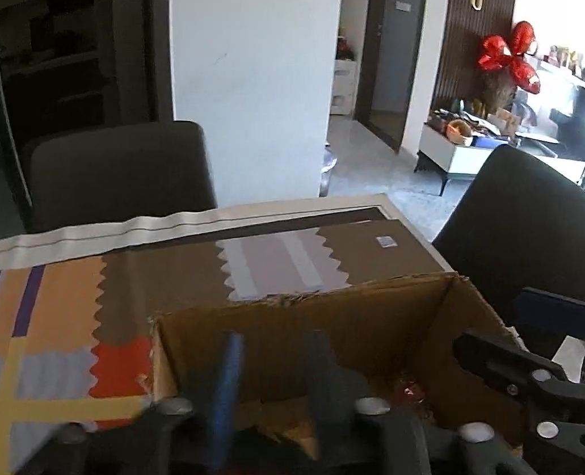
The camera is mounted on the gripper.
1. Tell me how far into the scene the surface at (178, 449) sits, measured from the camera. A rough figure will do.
7 cm
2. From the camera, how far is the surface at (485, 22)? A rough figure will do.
185 cm
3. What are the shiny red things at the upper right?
Balloons
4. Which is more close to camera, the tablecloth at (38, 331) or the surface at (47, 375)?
The surface at (47, 375)
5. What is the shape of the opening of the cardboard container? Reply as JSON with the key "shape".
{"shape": "rectangular"}
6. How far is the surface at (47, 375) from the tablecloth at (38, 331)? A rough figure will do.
7 cm
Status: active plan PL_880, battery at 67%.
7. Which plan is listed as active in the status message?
The active plan is PL_880.
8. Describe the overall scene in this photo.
An open cardboard box sits on a table with a colourful patterned surface, and dark gripper parts reach in from the bottom and right edges. Dark chairs stand around the table. Behind them are a pale wall or panel, a doorway and a low surface cluttered with items.
